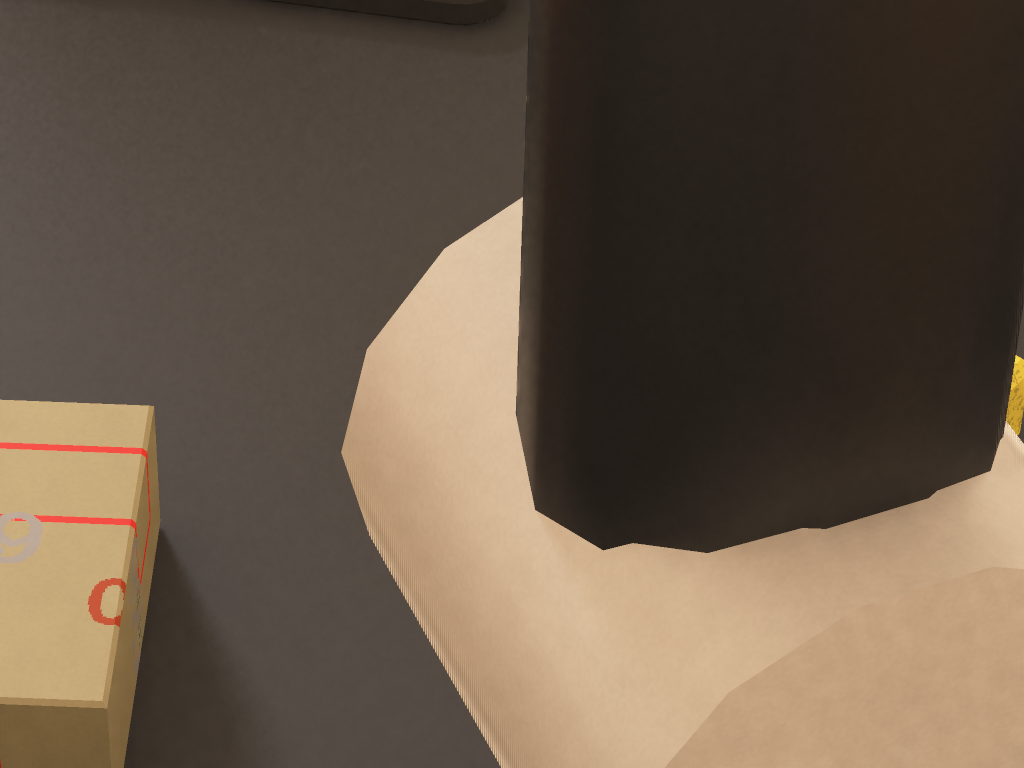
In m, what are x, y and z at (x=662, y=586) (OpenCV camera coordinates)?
(0.017, 0.023, 0.427)

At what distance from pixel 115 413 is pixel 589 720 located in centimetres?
22.7

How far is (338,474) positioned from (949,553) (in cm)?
26.5

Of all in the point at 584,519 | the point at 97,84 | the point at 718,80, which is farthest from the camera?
the point at 97,84

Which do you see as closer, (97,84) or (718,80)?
(718,80)

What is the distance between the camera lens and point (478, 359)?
461 millimetres

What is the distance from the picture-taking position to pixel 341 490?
2.197ft

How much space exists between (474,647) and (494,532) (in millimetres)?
16

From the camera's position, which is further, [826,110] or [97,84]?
[97,84]

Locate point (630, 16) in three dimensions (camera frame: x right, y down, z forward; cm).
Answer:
(1.2, -3.8, 38.4)

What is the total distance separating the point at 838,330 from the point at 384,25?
383mm

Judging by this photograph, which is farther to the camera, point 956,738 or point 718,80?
point 956,738

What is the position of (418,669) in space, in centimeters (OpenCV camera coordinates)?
(-1.6, 4.9, 63.7)

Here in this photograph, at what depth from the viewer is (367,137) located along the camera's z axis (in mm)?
747

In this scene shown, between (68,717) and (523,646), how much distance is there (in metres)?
0.166

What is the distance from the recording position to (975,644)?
42.8 centimetres

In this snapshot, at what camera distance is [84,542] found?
61.6cm

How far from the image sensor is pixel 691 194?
0.395 metres

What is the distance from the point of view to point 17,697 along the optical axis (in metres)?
0.590

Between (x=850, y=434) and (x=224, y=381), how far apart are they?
29.1 cm

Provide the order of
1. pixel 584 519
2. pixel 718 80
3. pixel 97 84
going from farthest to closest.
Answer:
pixel 97 84
pixel 584 519
pixel 718 80

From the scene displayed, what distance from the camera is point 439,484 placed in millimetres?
461

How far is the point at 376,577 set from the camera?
0.653 metres
